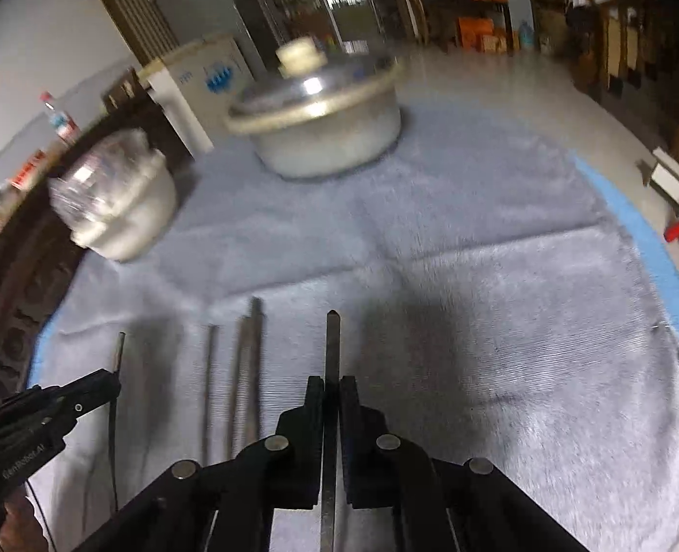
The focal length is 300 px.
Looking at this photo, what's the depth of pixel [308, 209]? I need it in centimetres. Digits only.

29.4

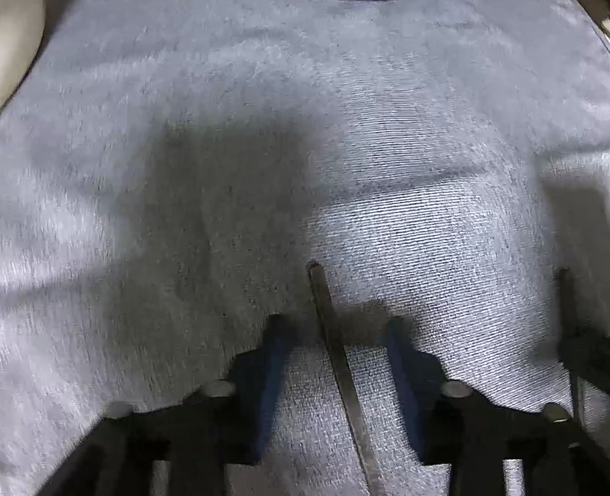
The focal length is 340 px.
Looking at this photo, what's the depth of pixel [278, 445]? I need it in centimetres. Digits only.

11.6

